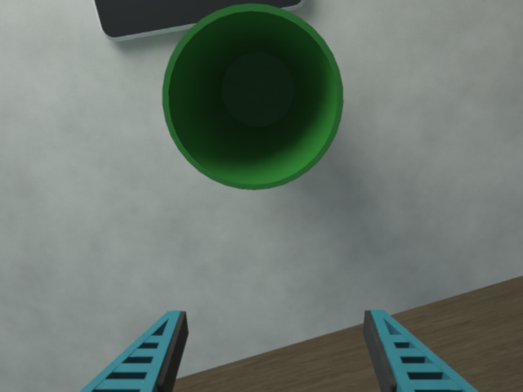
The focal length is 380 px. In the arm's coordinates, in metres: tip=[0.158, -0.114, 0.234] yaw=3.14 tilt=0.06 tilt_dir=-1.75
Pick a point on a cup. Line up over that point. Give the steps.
Cup: pixel (252, 96)
Going straight down, the gripper lands at: (269, 145)
Error right in the picture ≈ -0.012 m
Error up in the picture ≈ 0.038 m
Picture right, in the arm's axes = (cos(yaw), sin(yaw)) = (cos(3.14), sin(3.14)) = (-1.000, 0.002)
Picture up, in the arm's axes = (-sin(yaw), cos(yaw)) = (-0.002, -1.000)
Move = error right × picture right + error up × picture up = -0.012 × (-1.000, 0.002) + 0.038 × (-0.002, -1.000) = (0.012, -0.038) m
New position = tip + move = (0.158, -0.114) + (0.012, -0.038) = (0.170, -0.152) m
Distance to move = √(0.012² + (-0.038)²) = 0.040 m
Lined up before moving (within 0.02 m)? 0.040 ≥ 0.02, so no
